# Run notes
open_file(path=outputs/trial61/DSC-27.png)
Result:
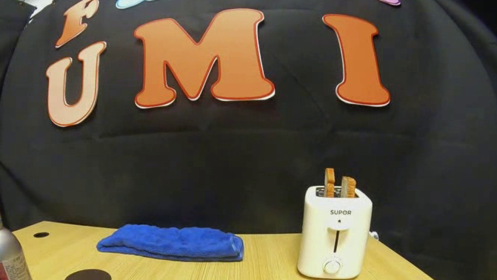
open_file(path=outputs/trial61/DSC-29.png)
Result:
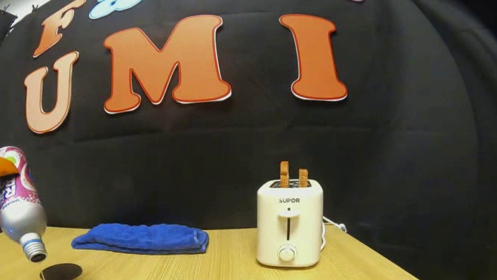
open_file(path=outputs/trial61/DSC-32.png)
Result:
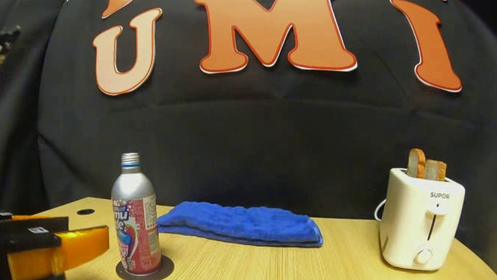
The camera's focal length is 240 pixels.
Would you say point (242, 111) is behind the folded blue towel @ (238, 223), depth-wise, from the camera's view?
Yes
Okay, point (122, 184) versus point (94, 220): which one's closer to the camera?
Point (122, 184)
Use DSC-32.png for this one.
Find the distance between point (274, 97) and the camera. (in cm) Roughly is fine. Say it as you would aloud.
Fifty-five centimetres
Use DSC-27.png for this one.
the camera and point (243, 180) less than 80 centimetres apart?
Yes
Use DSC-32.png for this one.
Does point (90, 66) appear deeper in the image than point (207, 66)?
Yes
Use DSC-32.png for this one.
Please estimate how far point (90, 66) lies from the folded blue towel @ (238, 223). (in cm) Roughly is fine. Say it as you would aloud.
Seventy-seven centimetres
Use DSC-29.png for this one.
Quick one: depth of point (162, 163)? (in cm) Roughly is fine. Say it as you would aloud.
Sixty-one centimetres
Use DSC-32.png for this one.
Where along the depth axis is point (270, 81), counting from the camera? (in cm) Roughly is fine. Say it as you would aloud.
Fifty-five centimetres
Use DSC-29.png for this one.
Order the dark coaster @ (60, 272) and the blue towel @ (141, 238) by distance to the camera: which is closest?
The dark coaster
